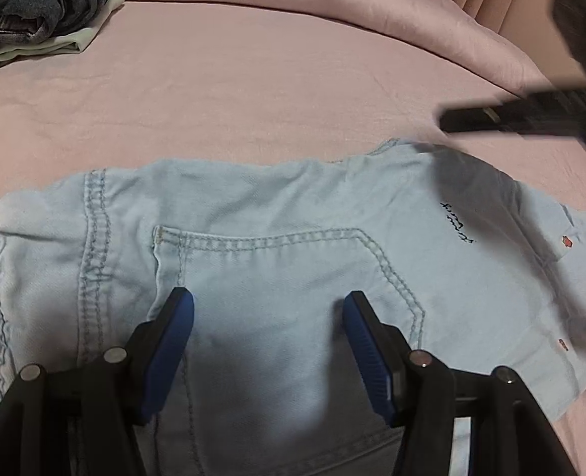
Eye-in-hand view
What's the z-distance of the point at 428,95 from the camera, in inches?
13 inches
Need the closer of the point at 298,88 and the point at 157,177 to the camera.
The point at 157,177
Camera distance of the point at 343,140, in inches?
8 inches
Between the point at 79,89 and the point at 258,370, what's the distance, in inches?
9 inches
